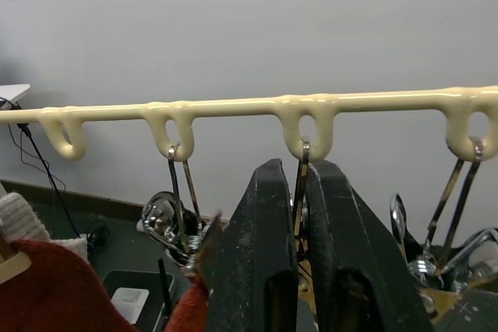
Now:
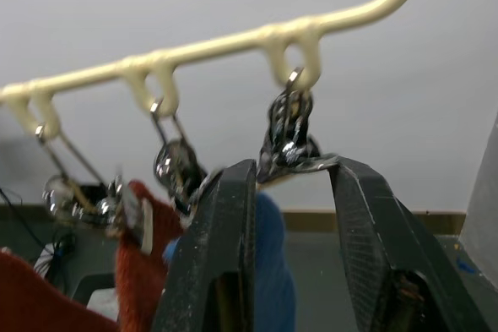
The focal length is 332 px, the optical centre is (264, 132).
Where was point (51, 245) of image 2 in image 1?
[85, 235]
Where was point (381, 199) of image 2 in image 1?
on the gripper
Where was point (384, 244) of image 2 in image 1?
on the gripper
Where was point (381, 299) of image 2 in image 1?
on the gripper
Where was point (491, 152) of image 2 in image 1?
out of view
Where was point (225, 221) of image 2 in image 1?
on the gripper
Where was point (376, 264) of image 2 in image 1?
on the gripper
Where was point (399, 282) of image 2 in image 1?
on the gripper
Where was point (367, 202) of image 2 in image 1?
on the gripper
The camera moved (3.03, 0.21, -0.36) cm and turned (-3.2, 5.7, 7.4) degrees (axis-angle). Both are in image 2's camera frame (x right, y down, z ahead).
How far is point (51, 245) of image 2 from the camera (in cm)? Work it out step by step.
Match in image 1: (85, 235)
Lens distortion: small
Without the rotation = (85, 235) rotated by (3.2, -5.7, -7.4) degrees = (58, 246)
Parallax in x = 58 − 51 = 7 px, too small to triangulate
Depth by eye ≈ 96.6 cm
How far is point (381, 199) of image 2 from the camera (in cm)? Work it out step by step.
Match in image 1: it moves with the camera, so can't triangulate
Depth by eye ≈ 7.4 cm
